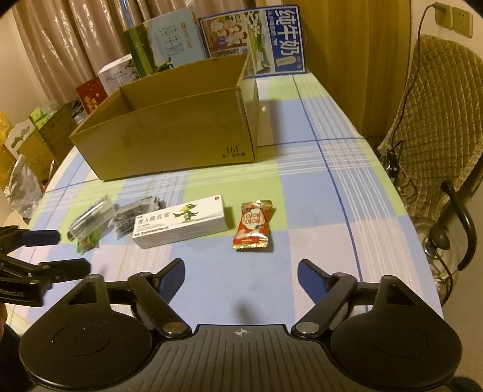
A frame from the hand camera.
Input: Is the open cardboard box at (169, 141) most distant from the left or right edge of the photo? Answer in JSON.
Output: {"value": "right"}
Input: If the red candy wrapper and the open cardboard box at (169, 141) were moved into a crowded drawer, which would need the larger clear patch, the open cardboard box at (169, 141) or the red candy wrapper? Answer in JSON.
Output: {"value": "the open cardboard box"}
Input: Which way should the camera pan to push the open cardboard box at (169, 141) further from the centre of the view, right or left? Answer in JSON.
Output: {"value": "right"}
